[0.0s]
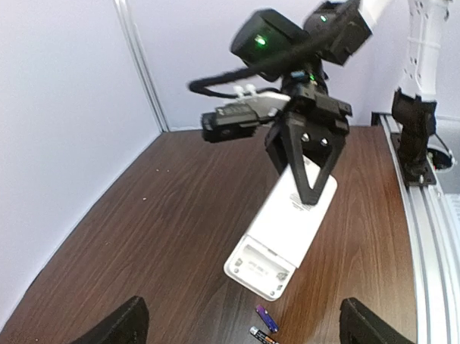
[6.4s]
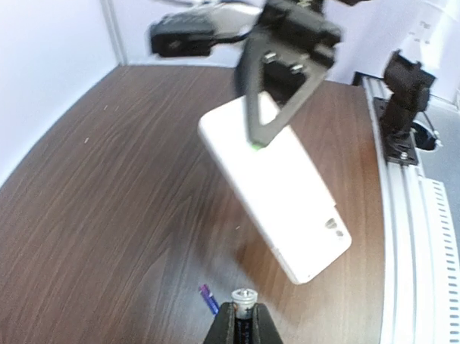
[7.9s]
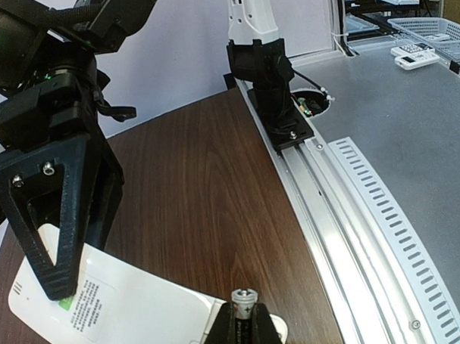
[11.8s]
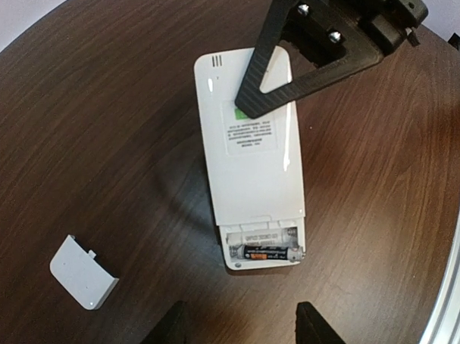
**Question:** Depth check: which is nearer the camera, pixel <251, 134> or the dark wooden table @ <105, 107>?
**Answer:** pixel <251, 134>

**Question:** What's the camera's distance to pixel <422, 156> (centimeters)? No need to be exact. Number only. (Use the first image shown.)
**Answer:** 42

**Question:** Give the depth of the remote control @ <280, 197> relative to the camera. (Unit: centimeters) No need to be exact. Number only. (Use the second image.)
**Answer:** 16

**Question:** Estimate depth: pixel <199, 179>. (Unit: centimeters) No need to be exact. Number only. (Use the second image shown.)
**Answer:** 37

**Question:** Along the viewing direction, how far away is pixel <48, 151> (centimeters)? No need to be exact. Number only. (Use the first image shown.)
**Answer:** 52

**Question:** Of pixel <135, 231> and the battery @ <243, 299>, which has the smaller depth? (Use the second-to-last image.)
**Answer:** battery @ <243, 299>

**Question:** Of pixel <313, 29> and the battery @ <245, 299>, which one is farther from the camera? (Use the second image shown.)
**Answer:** pixel <313, 29>

